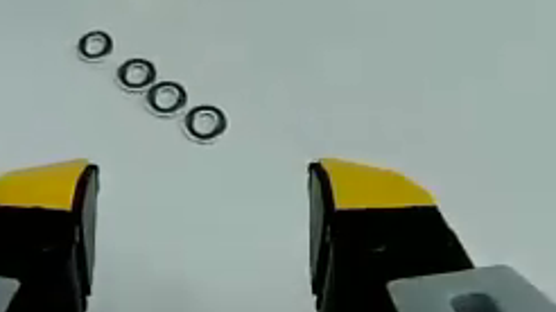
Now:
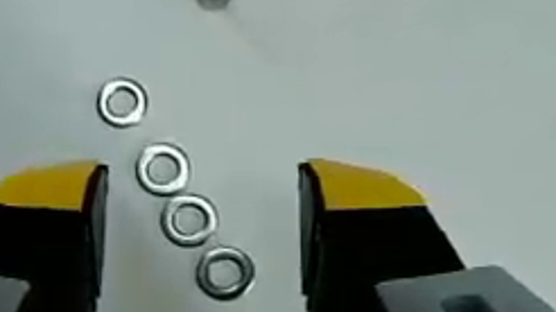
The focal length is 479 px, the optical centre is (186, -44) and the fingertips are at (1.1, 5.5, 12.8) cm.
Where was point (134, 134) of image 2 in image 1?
[107, 62]
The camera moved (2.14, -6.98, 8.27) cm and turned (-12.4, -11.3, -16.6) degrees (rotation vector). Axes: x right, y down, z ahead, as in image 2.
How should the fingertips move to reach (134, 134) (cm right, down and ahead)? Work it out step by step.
Match in image 1: (107, 62)
Lens distortion: small
With the camera's turn undone = (107, 62) rotated by (12.4, 11.3, 16.6) degrees = (191, -56)
Shift in y = -56 - 134 = -190 px
Pixels from centre = -56 - (-44) = -12 px
Depth = (focal length × move down - pixels from centre × move ahead) / shift = (479 × (-6.98) - (-12) × 8.27) / (-190) = (-3343.42 - (-99.24)) / (-190) = -3244.18 / (-190) = 17.1 cm
Right of the camera ≈ -2.0 cm
Down from the camera ≈ 6.7 cm
From the fingertips = (right, down, depth) - fingertips = (-2.0, 6.7, 17.1) - (1.1, 5.5, 12.8) = (-3.1, 1.2, 4.3) cm
Would closing now pinch that exact spot? no
